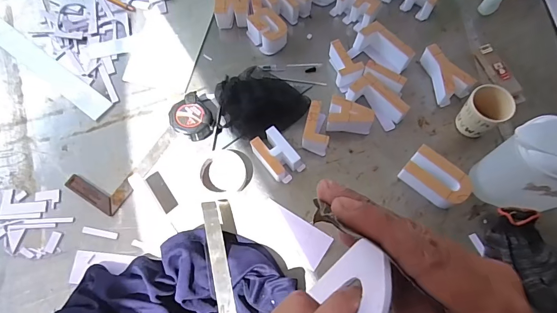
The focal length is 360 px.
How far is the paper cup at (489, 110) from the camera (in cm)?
67.1
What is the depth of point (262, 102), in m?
0.671
